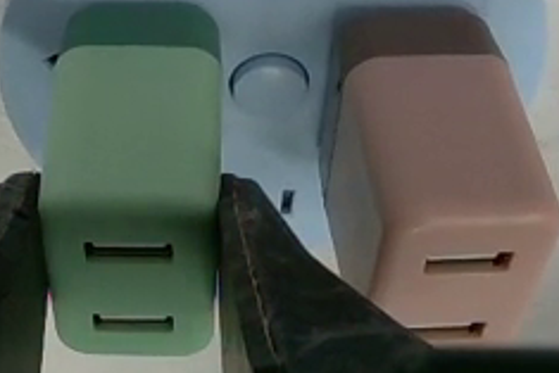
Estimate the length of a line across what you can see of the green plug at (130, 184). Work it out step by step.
Real size ≈ 5.1 cm
Endpoints: (125, 355), (135, 44)
Size in pixels = √((135 − 125)² + (355 − 44)²) = 311 px
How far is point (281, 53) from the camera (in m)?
0.165
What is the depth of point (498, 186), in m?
0.132
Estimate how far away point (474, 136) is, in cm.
13.8
